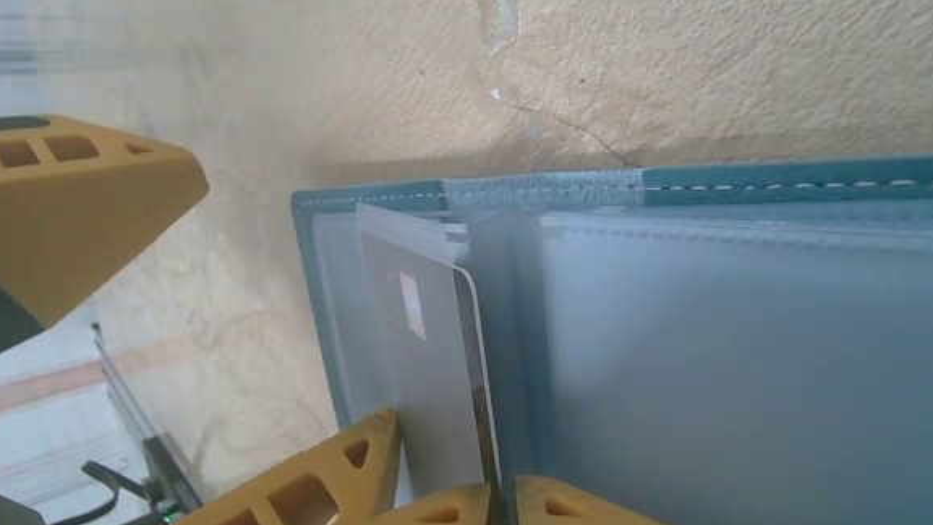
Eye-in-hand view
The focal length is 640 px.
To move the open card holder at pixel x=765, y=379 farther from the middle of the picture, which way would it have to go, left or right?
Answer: right
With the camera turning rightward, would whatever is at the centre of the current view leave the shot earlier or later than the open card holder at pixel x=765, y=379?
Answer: earlier
